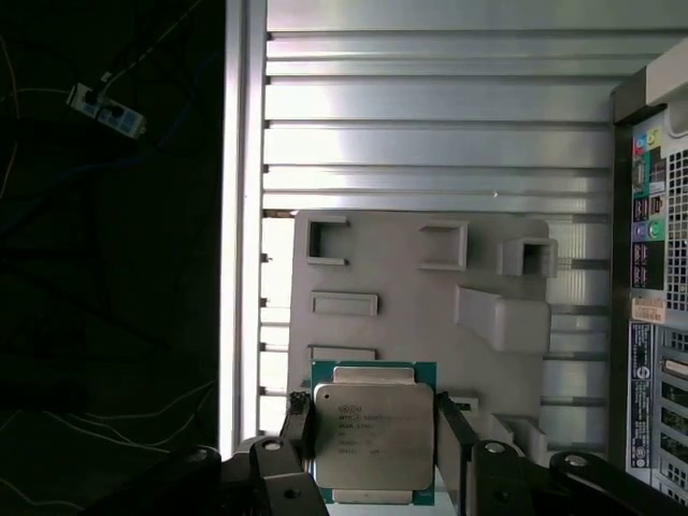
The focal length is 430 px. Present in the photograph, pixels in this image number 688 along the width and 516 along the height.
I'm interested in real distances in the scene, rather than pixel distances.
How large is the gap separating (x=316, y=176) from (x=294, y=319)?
12.7 centimetres

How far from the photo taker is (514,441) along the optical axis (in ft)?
1.16

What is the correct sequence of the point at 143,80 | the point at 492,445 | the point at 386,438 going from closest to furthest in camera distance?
the point at 492,445
the point at 386,438
the point at 143,80

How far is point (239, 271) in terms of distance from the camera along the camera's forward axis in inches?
15.06

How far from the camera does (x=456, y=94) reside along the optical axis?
368 mm

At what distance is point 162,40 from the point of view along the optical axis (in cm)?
122.3

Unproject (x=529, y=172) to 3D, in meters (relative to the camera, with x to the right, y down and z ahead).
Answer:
(0.162, -0.081, 0.366)

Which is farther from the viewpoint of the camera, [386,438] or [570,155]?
[570,155]

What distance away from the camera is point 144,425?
4.097ft

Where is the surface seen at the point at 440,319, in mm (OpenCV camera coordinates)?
(84, 46, 364)

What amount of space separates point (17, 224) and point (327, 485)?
3.675ft

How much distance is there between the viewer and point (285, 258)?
38.0cm

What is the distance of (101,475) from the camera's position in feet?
4.15

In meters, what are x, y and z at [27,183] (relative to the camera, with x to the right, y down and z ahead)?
(-0.931, -0.246, 1.247)

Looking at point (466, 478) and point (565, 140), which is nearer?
point (466, 478)

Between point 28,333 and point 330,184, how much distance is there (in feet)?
4.32

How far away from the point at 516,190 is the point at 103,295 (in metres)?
1.23

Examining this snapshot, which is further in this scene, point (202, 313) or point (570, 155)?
point (202, 313)

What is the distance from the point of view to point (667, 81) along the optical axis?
28.5 cm

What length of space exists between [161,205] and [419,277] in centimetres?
105.6

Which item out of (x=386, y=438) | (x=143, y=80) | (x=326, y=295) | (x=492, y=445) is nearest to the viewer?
(x=492, y=445)

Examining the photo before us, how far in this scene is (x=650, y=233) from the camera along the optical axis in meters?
0.32

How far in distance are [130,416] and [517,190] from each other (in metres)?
1.28
